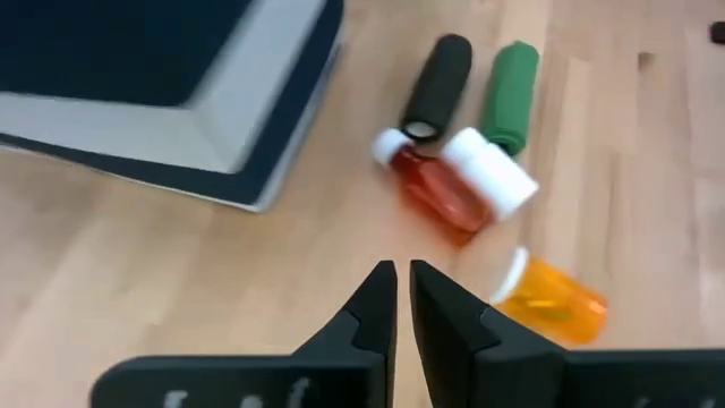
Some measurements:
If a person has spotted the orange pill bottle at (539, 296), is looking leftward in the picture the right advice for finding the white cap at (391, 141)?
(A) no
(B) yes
B
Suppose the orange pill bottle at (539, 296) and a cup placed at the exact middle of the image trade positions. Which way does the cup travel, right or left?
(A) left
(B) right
B
